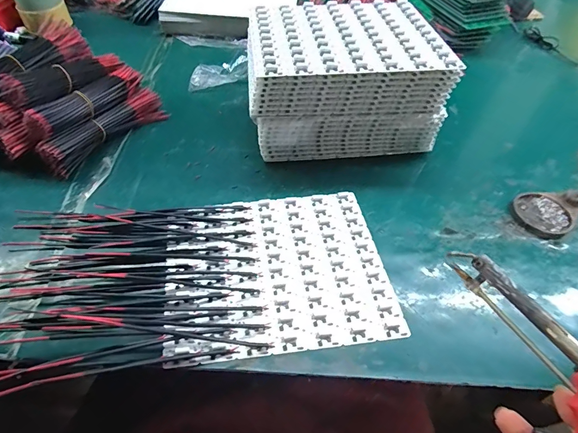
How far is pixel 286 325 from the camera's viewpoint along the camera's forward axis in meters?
0.37

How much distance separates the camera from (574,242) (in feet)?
1.52

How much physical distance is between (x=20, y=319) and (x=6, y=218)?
0.15m

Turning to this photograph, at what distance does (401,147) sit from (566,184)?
22.4 cm

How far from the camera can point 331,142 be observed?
1.672 ft

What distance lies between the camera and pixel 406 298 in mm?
397

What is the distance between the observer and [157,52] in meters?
0.69

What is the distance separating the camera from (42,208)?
43.7 cm

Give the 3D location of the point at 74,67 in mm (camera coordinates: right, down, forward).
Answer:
(-315, -219, 504)

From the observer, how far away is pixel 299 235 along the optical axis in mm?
440

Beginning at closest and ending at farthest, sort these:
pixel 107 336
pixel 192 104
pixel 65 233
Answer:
pixel 107 336 < pixel 65 233 < pixel 192 104

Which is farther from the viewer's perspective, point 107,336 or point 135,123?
point 135,123

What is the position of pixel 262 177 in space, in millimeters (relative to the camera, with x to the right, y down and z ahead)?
(-37, -54, 499)

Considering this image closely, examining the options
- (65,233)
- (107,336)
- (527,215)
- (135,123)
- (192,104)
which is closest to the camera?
(107,336)

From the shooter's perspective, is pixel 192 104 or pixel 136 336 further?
pixel 192 104

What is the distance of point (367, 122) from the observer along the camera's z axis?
0.49m

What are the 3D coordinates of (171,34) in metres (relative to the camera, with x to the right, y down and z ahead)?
(-0.242, -0.374, 0.721)

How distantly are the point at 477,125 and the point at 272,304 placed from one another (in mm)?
460

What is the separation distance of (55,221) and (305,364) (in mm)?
342

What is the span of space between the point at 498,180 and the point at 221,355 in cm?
44.0

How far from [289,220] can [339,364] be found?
6.99 inches

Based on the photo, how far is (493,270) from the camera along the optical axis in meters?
0.30

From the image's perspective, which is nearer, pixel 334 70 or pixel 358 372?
pixel 358 372
